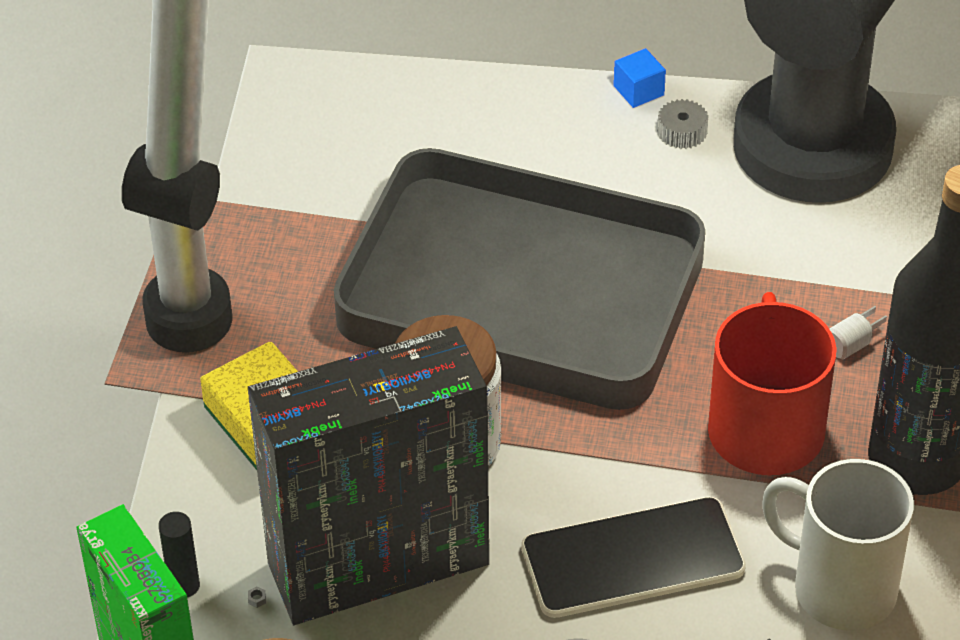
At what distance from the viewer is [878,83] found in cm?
346.2

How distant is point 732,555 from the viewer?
78.19 inches

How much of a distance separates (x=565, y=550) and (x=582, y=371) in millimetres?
154

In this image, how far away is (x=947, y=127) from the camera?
7.536 feet

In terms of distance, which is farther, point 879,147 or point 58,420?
point 58,420

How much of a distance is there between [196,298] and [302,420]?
0.315 m

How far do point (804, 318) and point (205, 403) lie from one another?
0.468m

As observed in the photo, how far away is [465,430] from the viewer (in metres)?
1.865

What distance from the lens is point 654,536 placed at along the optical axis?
1.998m

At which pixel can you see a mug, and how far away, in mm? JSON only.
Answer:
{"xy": [772, 362], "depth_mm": 2079}

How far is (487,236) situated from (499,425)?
23.0 centimetres

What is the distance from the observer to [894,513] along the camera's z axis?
193.6 cm

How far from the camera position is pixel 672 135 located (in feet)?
7.463

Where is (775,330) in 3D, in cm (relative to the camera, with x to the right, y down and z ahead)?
(22.7, 0.8, 205.1)

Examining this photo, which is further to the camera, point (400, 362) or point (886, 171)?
point (886, 171)

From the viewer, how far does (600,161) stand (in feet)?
7.459

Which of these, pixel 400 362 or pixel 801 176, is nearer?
pixel 400 362

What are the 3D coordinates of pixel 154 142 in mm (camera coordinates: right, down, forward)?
(-243, -133, 1999)
